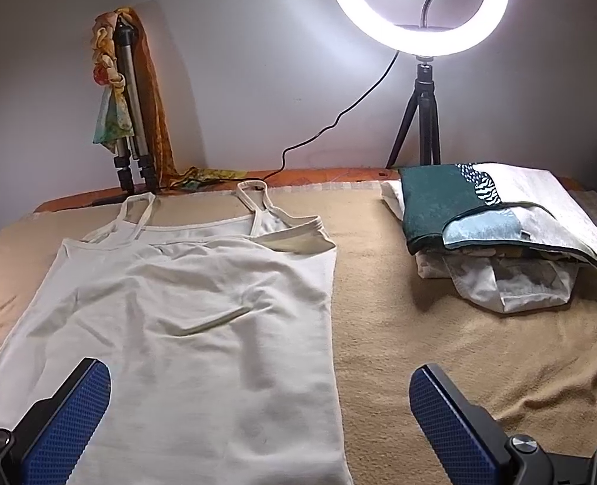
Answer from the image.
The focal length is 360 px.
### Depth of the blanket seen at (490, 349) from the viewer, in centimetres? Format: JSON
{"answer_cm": 28.8}

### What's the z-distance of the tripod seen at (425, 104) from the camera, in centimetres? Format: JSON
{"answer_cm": 52.3}

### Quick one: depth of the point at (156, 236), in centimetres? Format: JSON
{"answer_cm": 47.4}

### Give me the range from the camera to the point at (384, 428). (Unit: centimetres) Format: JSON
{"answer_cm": 23.6}

